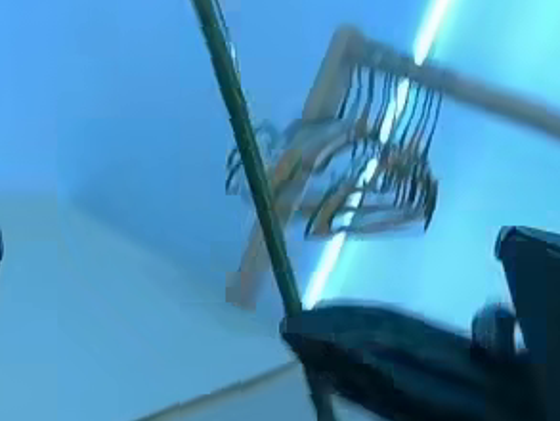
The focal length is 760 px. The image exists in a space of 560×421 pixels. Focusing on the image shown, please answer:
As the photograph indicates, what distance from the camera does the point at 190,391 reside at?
577 millimetres

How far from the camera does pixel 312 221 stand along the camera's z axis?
72.2cm

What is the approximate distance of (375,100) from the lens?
839 mm

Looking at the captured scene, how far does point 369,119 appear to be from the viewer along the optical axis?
84.2cm

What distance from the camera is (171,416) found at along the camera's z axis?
0.53 meters

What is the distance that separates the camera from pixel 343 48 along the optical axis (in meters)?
0.84

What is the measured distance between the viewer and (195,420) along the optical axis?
1.772 feet
